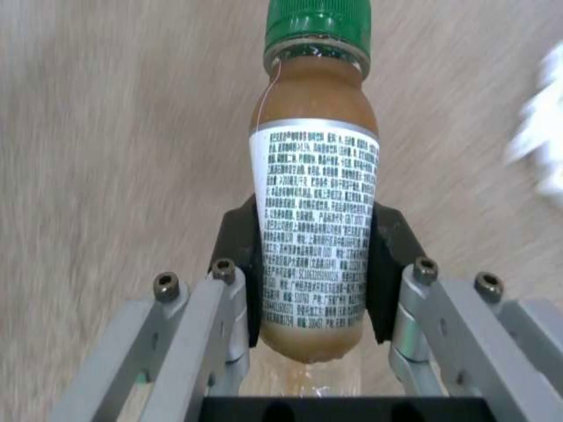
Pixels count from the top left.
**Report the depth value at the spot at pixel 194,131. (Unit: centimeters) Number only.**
25

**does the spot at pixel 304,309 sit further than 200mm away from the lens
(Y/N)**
N

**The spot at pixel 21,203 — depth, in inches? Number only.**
10

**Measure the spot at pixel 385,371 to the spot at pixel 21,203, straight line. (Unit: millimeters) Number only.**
327

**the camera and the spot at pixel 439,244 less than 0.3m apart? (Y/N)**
Y

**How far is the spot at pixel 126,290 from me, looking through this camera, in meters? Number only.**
0.24

